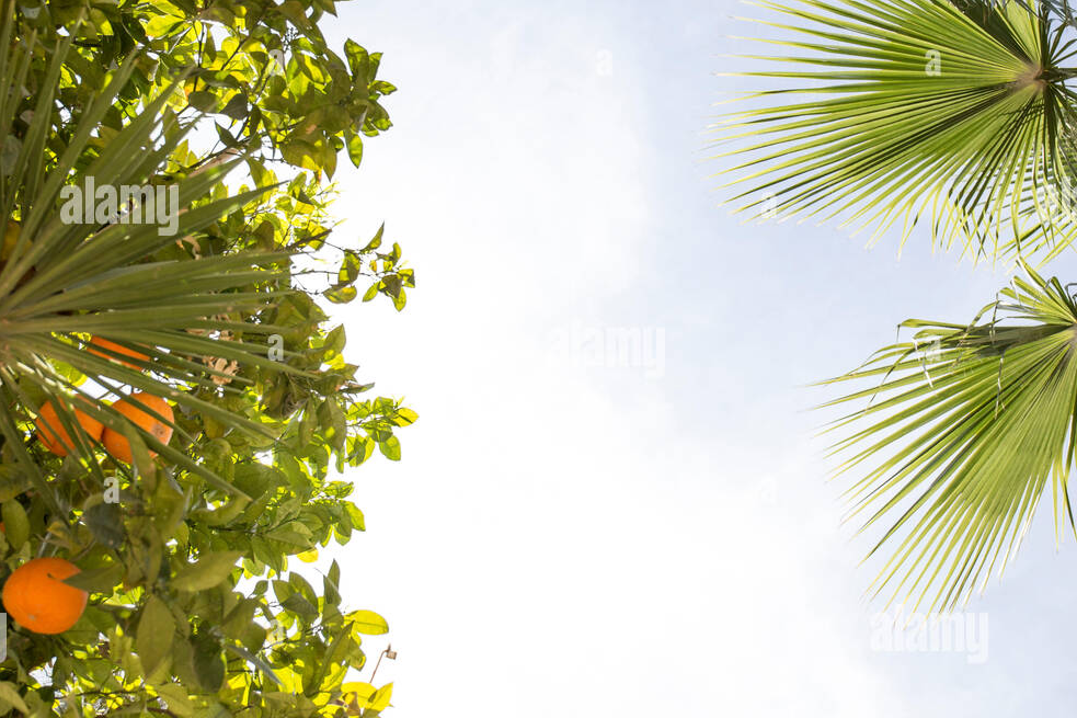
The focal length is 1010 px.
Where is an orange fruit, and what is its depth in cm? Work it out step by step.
Position in the image: (44, 596)
Edge pixels: (3, 585), (84, 606)
Size in the image = √((84 - 3)² + (606 - 585)²) = 84 px
Physical size ≈ 7.5 cm
Depth = focal length × physical size / size in the image = 1010 × 7.5 / 84 = 90.2 cm
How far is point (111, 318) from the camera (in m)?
0.84
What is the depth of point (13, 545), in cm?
96.2
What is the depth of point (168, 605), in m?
0.87
